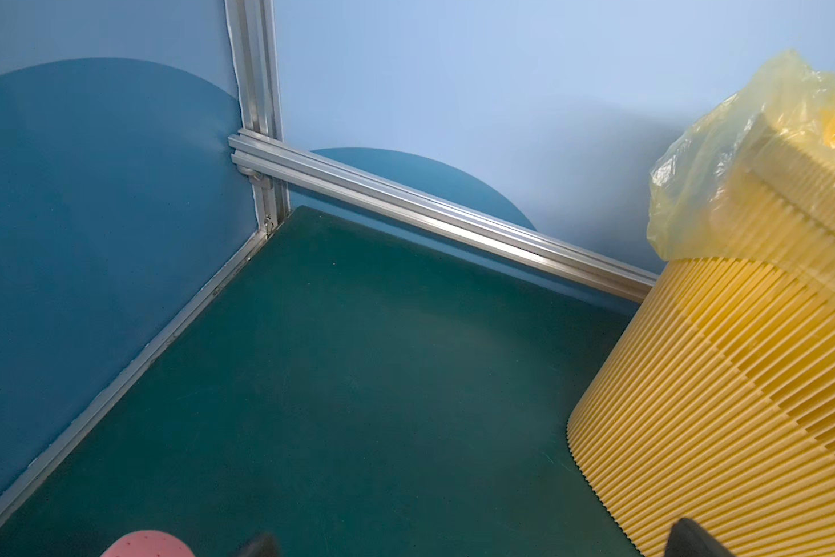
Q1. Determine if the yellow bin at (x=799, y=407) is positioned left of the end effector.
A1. No.

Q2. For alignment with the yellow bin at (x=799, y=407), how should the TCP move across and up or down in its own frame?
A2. It's 19cm right and 5cm down.

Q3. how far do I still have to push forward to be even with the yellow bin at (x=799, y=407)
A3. Estimated 11cm.

